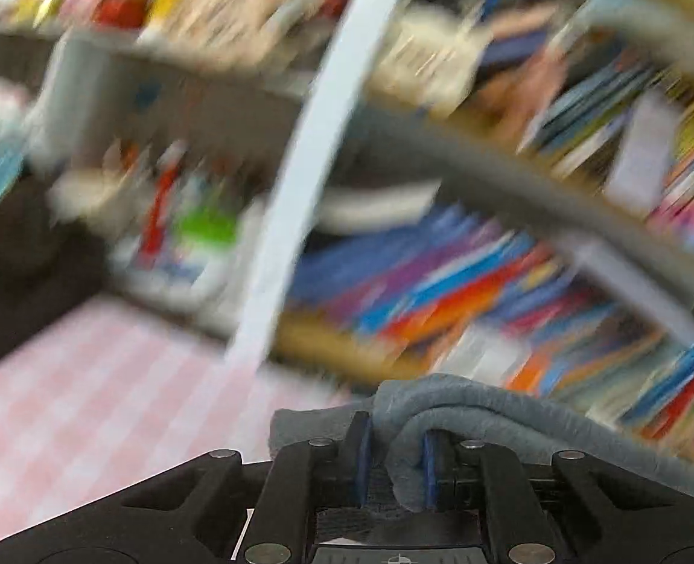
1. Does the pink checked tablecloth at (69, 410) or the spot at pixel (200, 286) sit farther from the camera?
the spot at pixel (200, 286)
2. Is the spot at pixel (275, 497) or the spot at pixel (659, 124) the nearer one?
the spot at pixel (275, 497)
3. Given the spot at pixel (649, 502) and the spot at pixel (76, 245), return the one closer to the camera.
the spot at pixel (649, 502)
